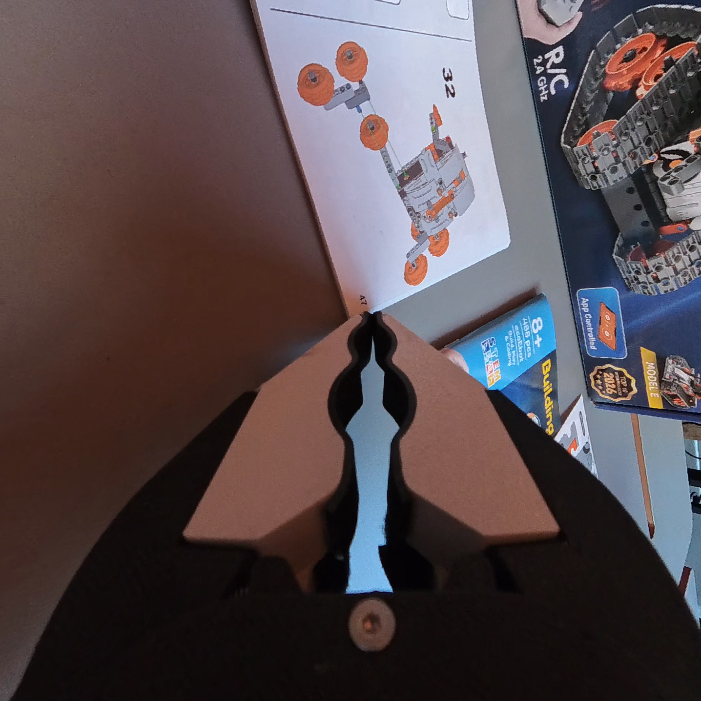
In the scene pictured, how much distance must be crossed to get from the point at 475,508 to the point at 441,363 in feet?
0.14

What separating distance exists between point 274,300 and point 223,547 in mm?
83

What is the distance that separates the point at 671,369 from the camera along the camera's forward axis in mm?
238

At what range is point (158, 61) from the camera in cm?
11.0

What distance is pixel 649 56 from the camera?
185mm

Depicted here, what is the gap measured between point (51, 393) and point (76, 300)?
2.3 cm

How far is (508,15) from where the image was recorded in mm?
216

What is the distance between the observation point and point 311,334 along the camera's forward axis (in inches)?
5.56

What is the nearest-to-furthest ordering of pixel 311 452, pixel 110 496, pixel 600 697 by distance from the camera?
1. pixel 600 697
2. pixel 311 452
3. pixel 110 496

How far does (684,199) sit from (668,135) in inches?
1.36

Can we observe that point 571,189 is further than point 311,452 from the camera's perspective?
Yes

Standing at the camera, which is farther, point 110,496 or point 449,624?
point 110,496

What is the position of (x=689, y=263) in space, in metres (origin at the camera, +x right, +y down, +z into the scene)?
(0.193, -0.049, 0.209)

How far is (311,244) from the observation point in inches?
5.52

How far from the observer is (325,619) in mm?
51

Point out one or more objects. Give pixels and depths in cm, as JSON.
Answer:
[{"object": "open instruction booklet", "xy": [392, 110], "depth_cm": 16.1}, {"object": "small blue leaflet", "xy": [517, 355], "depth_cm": 21.5}, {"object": "blue toy box", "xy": [695, 134], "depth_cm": 18.4}, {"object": "grey table", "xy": [89, 134], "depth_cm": 10.2}]

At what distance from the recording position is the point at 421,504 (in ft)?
0.23

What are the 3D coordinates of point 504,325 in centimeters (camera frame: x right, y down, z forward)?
(8.4, -1.3, 20.6)
